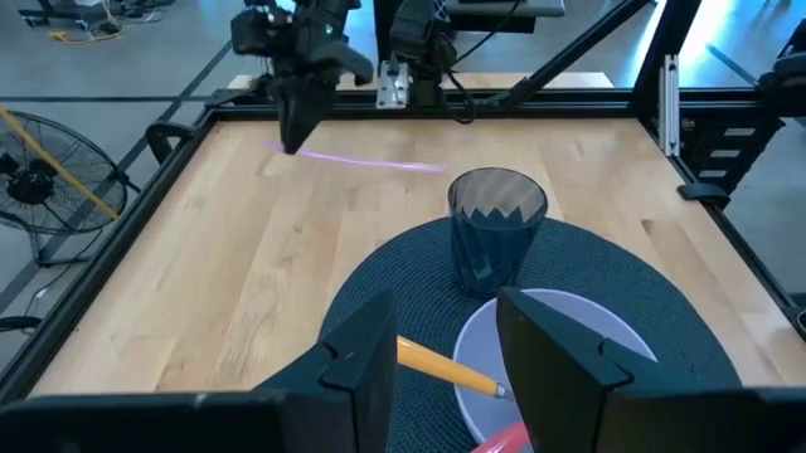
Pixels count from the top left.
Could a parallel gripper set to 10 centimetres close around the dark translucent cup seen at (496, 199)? yes
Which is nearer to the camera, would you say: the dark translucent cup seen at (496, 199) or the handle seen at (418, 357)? That's the handle.
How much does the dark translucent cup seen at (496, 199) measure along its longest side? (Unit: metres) It comes to about 0.119 metres.
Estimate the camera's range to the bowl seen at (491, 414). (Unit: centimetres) It's about 30.0 centimetres away.
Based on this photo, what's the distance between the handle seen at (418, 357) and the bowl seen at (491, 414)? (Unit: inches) My estimate is 3.7 inches.
